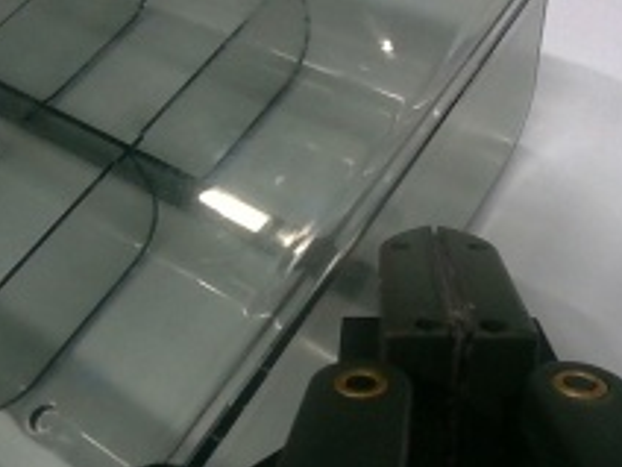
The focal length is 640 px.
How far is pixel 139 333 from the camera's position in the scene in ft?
0.469

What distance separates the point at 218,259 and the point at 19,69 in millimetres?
98

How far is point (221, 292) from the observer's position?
0.483 feet

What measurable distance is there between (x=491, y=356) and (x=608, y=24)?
0.128 metres

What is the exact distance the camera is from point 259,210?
159 millimetres

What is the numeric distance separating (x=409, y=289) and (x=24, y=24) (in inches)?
6.97

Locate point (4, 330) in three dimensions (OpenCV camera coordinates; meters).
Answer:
(-0.070, 0.022, 0.152)

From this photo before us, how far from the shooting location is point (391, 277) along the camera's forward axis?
0.086 meters

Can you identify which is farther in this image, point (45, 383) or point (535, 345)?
point (45, 383)

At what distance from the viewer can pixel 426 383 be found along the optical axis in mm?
74

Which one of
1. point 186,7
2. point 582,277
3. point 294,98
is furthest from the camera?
point 186,7

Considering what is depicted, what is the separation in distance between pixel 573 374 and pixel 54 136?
0.158 metres

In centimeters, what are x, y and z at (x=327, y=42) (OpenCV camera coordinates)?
(0.5, -5.3, 18.1)

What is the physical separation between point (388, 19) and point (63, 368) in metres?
0.115

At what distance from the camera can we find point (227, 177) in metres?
0.167

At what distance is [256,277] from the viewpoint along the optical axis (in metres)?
0.147

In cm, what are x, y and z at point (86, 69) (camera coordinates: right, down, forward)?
(-6.6, -4.9, 19.9)

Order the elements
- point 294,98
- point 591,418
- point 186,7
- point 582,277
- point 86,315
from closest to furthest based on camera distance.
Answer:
point 591,418, point 582,277, point 86,315, point 294,98, point 186,7

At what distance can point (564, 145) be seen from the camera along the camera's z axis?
14.6 centimetres

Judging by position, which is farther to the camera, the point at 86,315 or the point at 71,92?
the point at 71,92

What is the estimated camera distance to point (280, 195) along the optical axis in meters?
0.161

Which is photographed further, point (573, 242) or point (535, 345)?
point (573, 242)

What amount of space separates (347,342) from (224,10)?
0.147 meters
